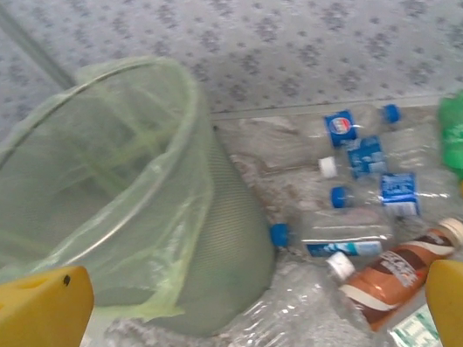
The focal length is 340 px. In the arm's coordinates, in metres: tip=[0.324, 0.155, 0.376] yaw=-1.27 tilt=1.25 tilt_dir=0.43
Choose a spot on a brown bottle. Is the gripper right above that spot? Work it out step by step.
Brown bottle: at (403, 271)
Where the gripper would land: below the image
Offset right in the image ≈ 0.047 m
Offset up in the image ≈ 0.122 m
Image right, in the arm's axes = (cos(yaw), sin(yaw)) = (cos(-1.27), sin(-1.27)) = (0.296, -0.955)
Image up, in the arm's axes = (-sin(yaw), cos(yaw)) = (0.955, 0.296)
Move = offset right · image right + offset up · image up = 0.047 · (0.296, -0.955) + 0.122 · (0.955, 0.296) = (0.130, -0.009) m
Goal = tip + move = (0.324, 0.155) + (0.130, -0.009) = (0.454, 0.146) m
Distance to move = √(0.130² + (-0.009)²) = 0.130 m
Lined up (within 0.02 m)? 0.130 ≥ 0.02, so no
